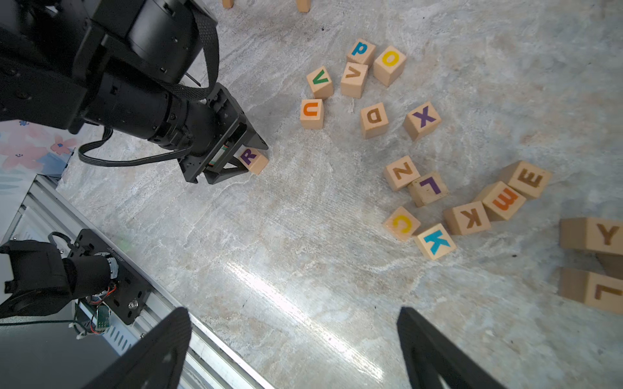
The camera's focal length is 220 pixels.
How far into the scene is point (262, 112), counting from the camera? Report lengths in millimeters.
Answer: Close to 366 millimeters.
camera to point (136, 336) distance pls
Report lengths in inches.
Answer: 14.2 inches from the camera.
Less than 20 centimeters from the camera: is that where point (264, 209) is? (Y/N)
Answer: N.
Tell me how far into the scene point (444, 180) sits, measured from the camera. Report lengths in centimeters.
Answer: I'd estimate 28.1 centimeters.
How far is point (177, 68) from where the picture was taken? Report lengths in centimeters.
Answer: I'd say 17.0 centimeters.
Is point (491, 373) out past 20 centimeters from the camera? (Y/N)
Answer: Y.
